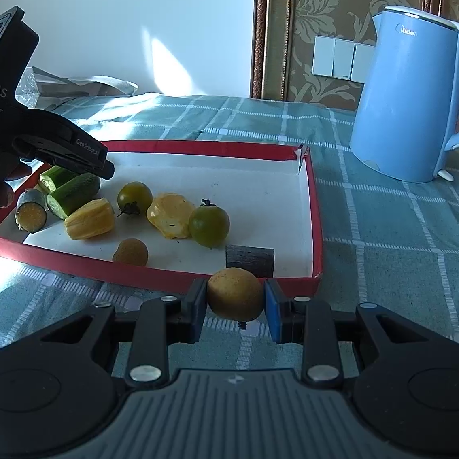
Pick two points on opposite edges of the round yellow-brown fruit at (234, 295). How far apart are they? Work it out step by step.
Real span ≈ 2.4 cm
Opposite edges: (224, 318), (247, 270)
Apparent span = √((247 − 224)² + (318 − 270)²) = 53 px
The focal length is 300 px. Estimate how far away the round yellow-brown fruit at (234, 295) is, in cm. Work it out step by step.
Distance = focal length × real span ÷ apparent span = 300 × 2.4 ÷ 53 = 13.6 cm
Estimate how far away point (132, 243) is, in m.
0.231
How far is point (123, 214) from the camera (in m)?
0.295
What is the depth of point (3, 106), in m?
0.142
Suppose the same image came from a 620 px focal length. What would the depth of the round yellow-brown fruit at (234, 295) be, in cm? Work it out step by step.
Distance = focal length × real span ÷ apparent span = 620 × 2.4 ÷ 53 = 28.1 cm
